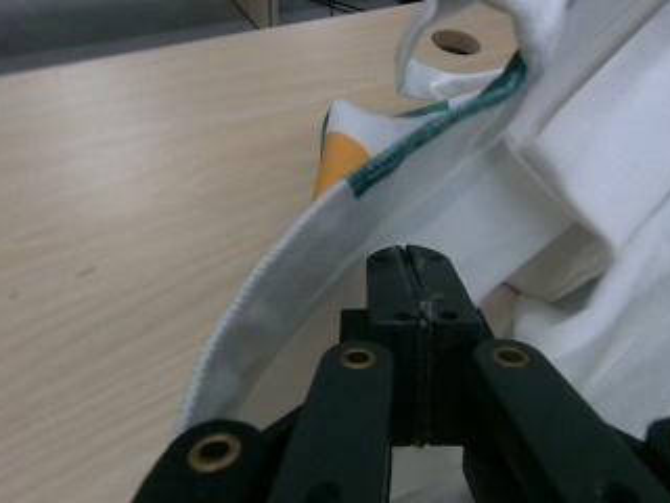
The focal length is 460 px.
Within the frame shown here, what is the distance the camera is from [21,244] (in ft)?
0.880

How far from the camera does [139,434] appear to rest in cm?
20.6

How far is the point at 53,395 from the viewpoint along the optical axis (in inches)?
8.50

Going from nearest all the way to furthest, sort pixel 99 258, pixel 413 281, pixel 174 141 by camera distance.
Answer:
pixel 413 281 < pixel 99 258 < pixel 174 141

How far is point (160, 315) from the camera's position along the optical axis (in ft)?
0.801

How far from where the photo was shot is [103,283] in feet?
0.833

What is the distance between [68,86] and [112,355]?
245mm

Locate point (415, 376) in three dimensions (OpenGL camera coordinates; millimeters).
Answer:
(14, -22, -79)

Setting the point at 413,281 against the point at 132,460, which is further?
the point at 132,460

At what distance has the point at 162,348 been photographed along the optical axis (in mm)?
232

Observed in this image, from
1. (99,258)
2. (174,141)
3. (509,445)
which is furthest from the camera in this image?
(174,141)

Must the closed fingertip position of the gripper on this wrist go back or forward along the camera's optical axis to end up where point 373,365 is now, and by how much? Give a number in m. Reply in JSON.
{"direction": "back", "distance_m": 0.044}

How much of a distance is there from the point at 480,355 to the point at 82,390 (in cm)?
20.8

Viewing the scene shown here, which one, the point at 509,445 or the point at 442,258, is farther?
the point at 442,258

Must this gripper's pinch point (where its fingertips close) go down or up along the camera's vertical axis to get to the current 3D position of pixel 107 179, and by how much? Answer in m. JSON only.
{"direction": "up", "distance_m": 0.054}

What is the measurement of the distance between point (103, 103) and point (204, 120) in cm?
7.7

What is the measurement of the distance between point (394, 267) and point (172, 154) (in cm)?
26.4

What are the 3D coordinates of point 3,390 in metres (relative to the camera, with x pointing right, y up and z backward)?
(-0.150, -0.063, -0.216)

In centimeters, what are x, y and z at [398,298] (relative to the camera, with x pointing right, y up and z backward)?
(1.2, -0.9, -8.7)

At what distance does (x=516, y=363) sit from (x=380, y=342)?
23mm

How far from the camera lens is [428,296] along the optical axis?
0.088 m

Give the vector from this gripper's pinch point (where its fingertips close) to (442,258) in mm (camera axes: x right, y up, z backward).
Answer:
(9, 6, -1)

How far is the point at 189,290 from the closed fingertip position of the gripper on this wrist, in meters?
0.173

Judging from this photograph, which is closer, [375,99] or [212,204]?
[212,204]

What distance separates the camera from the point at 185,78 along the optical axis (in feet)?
1.267

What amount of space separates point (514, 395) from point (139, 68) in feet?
1.365

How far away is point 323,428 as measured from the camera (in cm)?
5.7
